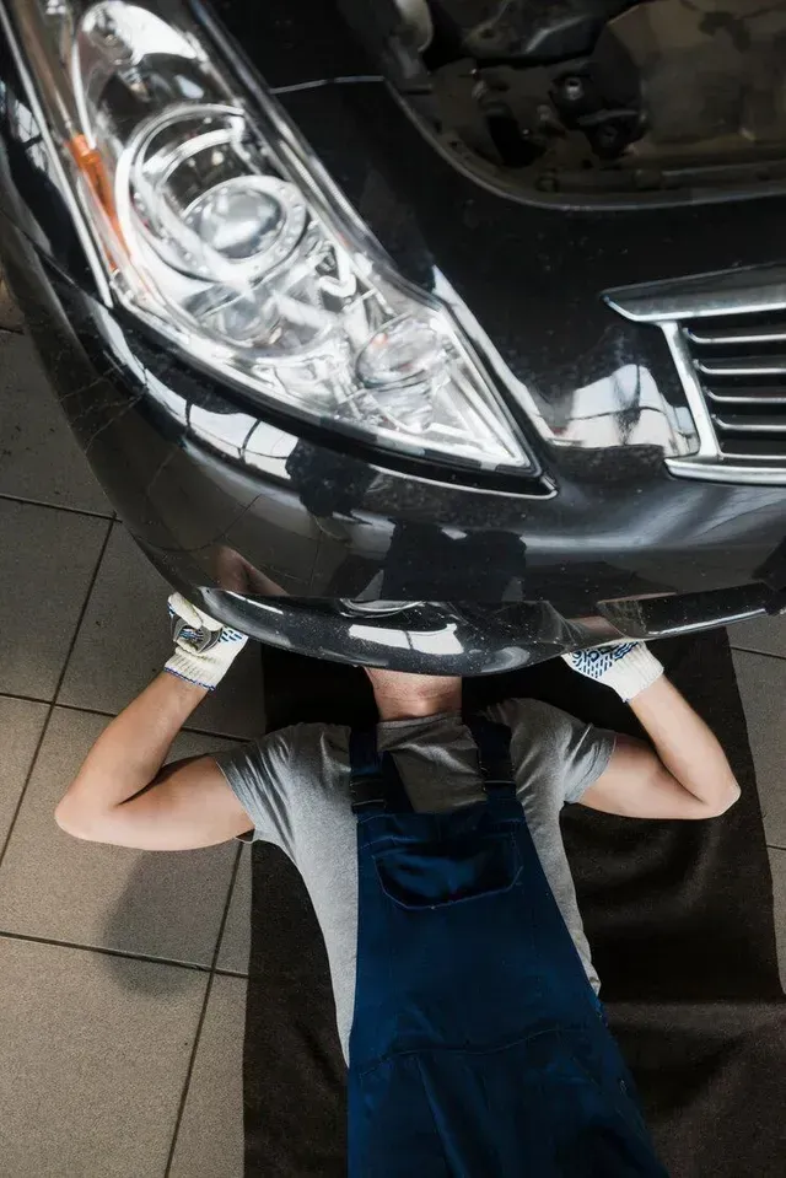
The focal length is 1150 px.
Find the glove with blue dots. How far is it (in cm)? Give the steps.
Position in the image: (618, 667)
Endpoints: (563, 657), (662, 673)
Size in the image = √((662 - 563)² + (673 - 657)²) = 100 px
Real size ≈ 13.5 cm
Depth = focal length × real size / size in the image = 1150 × 13.5 / 100 = 155.2 cm
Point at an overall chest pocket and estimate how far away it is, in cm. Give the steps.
Position in the image: (448, 870)
Endpoints: (380, 880), (520, 860)
Size in the image = √((520 - 380)² + (880 - 860)²) = 141 px
Real size ≈ 17.6 cm
Depth = focal length × real size / size in the image = 1150 × 17.6 / 141 = 143.5 cm
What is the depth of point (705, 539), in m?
1.044
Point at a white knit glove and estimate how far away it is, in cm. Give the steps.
Position in the image: (200, 645)
Endpoints: (173, 593), (220, 681)
Size in the image = √((220 - 173)² + (681 - 593)²) = 100 px
Real size ≈ 12.9 cm
Depth = focal length × real size / size in the image = 1150 × 12.9 / 100 = 148.3 cm
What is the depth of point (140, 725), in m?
1.511
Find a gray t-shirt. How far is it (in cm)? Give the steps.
Position in the image: (432, 780)
Endpoints: (256, 832), (606, 765)
Size in the image = √((606 - 256)² + (832 - 765)²) = 356 px
Real size ≈ 46.9 cm
Depth = focal length × real size / size in the image = 1150 × 46.9 / 356 = 151.5 cm
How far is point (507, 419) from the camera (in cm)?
97.1
